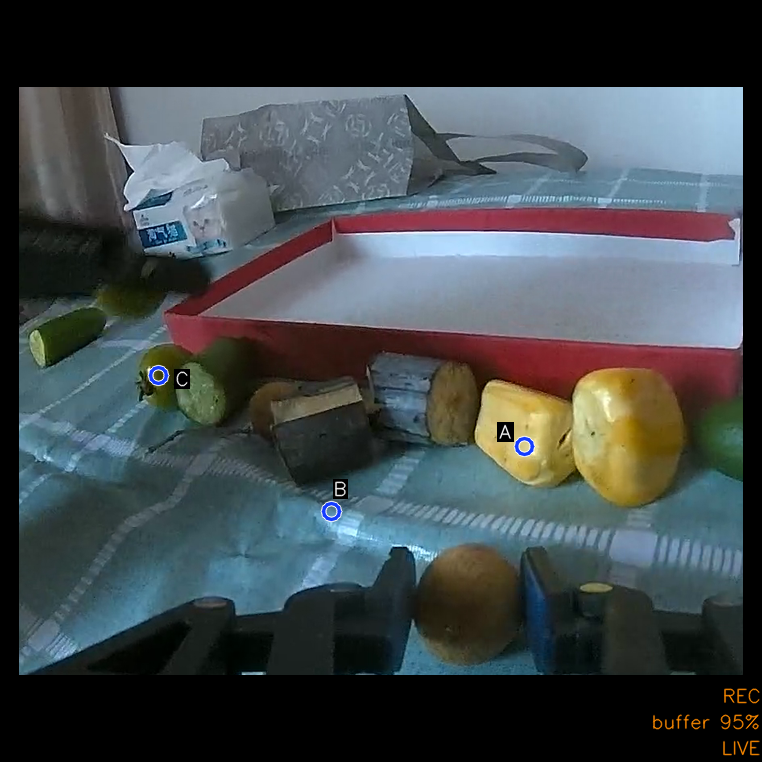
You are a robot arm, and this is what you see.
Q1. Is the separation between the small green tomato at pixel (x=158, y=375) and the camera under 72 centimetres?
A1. Yes.

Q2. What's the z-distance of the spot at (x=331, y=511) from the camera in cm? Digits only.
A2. 20.9

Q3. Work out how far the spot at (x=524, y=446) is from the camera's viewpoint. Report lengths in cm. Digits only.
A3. 19.5

